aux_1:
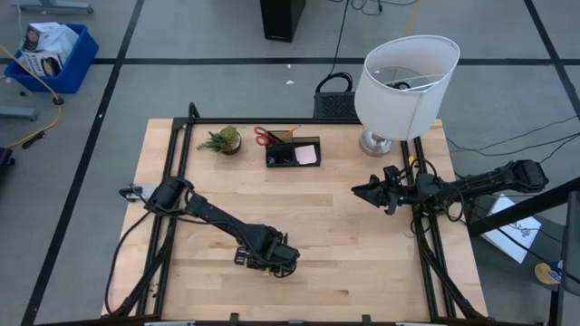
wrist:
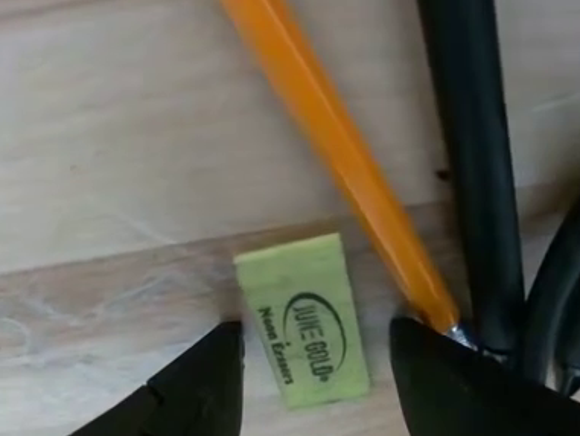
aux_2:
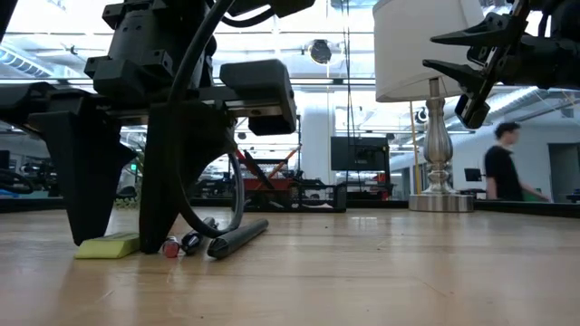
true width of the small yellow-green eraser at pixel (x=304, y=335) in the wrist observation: 1.9 cm
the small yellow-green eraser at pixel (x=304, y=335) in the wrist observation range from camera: 9.8 cm
